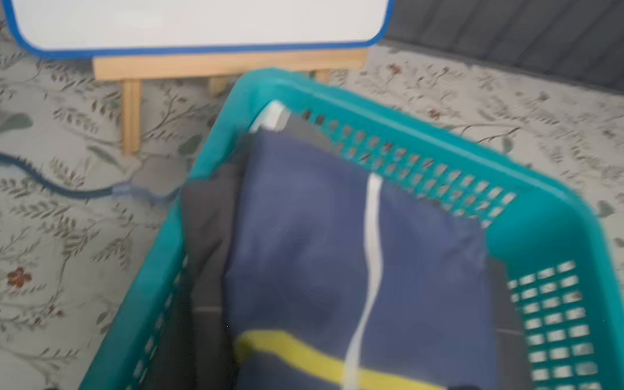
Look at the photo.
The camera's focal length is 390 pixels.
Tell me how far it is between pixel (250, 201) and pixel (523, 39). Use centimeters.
56.9 cm

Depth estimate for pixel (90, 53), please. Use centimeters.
25.4 cm

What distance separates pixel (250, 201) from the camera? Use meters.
0.181 m

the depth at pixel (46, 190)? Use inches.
10.9 in

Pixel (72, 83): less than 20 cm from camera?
no

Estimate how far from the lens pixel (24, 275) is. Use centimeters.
24.3 cm

